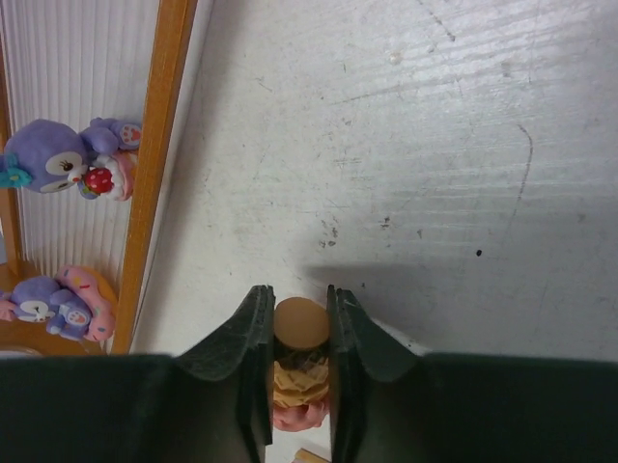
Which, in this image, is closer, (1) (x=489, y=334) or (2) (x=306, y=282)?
(1) (x=489, y=334)

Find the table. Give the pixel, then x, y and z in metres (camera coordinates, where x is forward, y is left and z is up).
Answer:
(435, 145), at (0.114, -0.038, 0.026)

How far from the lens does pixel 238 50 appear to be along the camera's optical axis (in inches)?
5.78

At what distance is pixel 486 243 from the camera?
11.4 cm

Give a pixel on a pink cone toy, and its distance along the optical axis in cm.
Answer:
[297,371], 12.8 cm

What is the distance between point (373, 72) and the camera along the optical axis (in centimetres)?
11.8

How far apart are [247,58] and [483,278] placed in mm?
116

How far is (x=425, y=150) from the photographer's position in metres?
0.12

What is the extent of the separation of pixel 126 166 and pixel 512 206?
0.555 ft

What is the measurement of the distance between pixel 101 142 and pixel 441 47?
152 mm

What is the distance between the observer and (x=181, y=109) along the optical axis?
0.585ft

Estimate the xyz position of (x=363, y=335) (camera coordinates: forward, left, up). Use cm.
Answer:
(9.1, -1.4, -2.5)

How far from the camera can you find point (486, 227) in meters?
0.11

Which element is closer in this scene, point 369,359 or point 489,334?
point 369,359

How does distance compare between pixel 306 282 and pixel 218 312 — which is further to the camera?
pixel 218 312

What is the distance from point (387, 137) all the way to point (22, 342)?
368 mm

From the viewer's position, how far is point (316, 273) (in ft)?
0.53

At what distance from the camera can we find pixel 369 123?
0.408 feet

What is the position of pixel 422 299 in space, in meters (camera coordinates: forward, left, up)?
(0.133, -0.040, -0.024)
